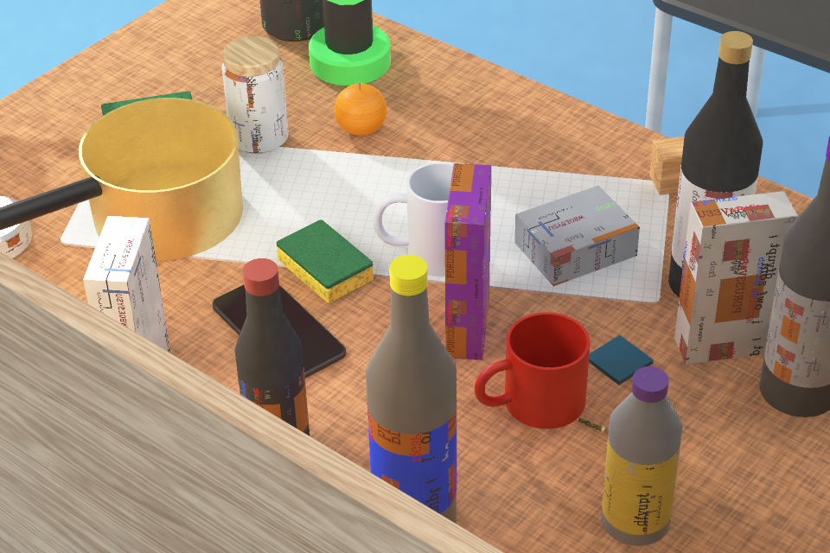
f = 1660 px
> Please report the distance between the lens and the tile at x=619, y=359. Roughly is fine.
~1.6 m.
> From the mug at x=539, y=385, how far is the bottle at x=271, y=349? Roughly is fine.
~0.3 m.
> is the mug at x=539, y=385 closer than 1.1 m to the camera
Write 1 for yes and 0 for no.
0
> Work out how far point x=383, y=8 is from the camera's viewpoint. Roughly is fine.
~3.5 m.
